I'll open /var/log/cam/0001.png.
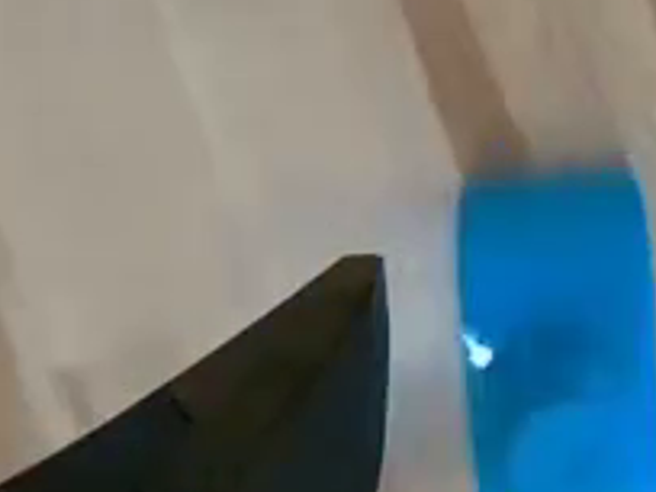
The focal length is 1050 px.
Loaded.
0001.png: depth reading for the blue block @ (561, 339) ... 16.3 centimetres.
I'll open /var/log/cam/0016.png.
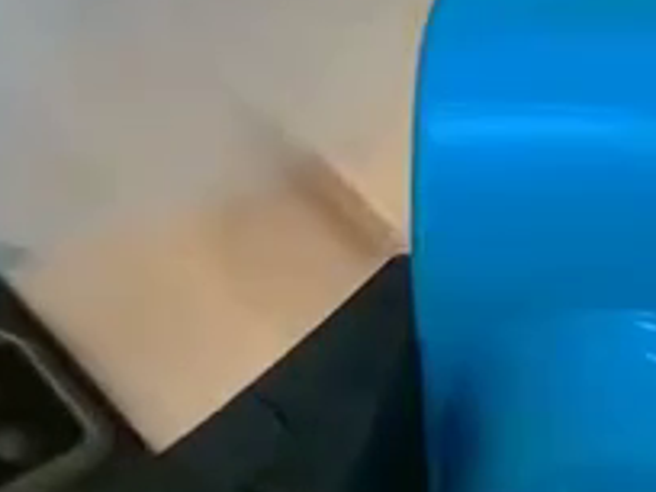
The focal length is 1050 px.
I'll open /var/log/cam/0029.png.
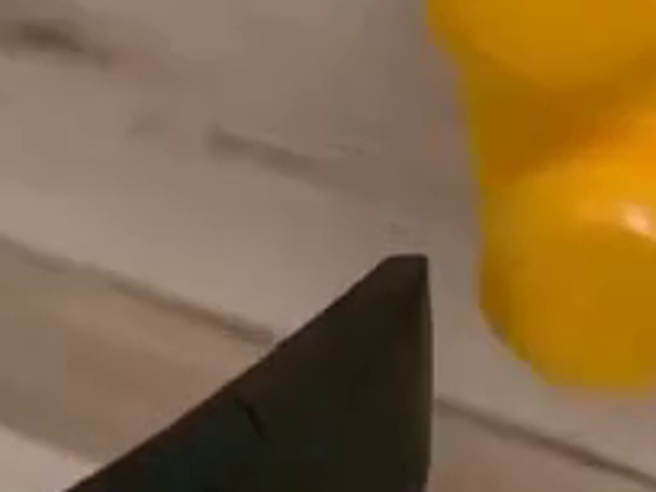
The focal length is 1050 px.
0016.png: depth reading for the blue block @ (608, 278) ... 8.2 centimetres.
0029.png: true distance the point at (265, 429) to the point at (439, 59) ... 9.8 centimetres.
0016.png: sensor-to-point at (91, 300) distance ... 29.9 centimetres.
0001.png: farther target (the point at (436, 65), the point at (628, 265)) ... The point at (436, 65).
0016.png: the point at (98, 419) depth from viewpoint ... 29.5 centimetres.
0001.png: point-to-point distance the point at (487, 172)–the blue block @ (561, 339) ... 4.6 centimetres.
